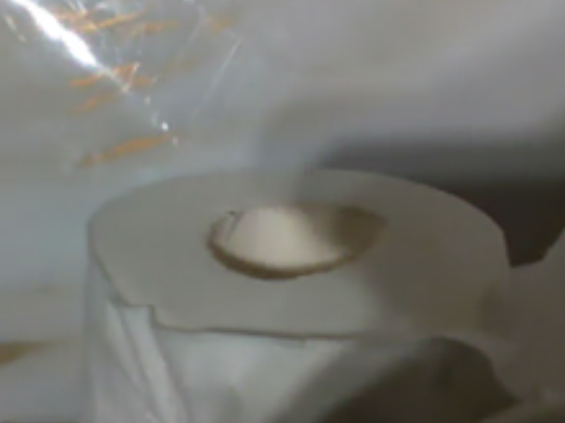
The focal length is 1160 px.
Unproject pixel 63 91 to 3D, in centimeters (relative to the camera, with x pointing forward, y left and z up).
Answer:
(31.7, 6.0, 3.3)

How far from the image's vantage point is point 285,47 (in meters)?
0.320

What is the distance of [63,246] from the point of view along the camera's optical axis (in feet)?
1.057

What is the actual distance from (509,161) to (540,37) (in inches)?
1.32

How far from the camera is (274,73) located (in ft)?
1.051

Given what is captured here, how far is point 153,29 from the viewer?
0.317 metres

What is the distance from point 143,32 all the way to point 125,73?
0.012m

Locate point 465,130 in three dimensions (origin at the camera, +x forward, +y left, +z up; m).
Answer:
(0.326, -0.049, 0.022)

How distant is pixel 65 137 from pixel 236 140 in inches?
1.85

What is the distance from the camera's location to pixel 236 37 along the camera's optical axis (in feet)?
1.045

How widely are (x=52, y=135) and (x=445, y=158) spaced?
107 millimetres

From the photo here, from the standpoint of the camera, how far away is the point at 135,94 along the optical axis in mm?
318

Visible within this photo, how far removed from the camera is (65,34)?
315 mm

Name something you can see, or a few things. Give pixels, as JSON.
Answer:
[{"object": "roll", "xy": [310, 336]}]

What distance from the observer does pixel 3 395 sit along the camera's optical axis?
1.070ft
